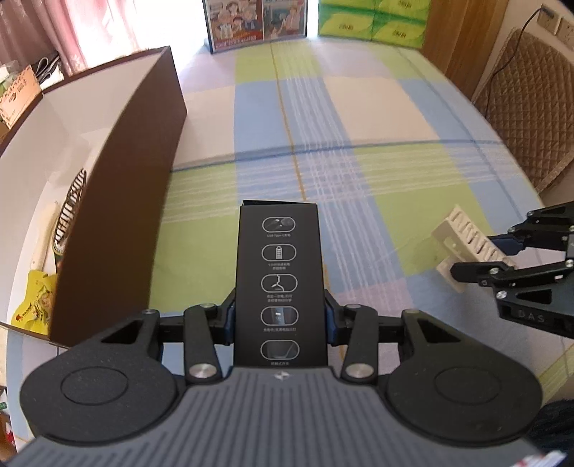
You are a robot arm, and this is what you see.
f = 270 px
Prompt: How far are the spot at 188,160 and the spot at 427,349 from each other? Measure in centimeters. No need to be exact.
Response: Somewhere around 31 centimeters.

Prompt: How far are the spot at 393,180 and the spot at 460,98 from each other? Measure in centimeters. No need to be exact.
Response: Somewhere around 31 centimeters.

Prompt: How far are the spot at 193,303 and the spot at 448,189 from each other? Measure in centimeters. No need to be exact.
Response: Somewhere around 31 centimeters.

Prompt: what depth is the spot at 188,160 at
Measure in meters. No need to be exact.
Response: The depth is 0.31 meters.

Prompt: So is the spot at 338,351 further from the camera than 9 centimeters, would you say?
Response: Yes

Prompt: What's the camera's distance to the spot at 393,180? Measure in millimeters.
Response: Around 289 millimeters.

